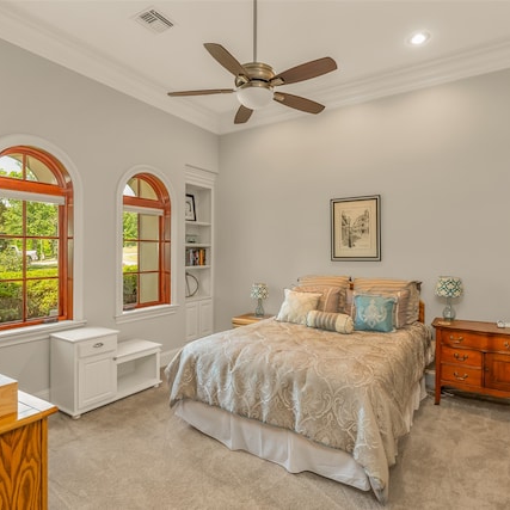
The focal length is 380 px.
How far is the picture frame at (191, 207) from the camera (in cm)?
526.6
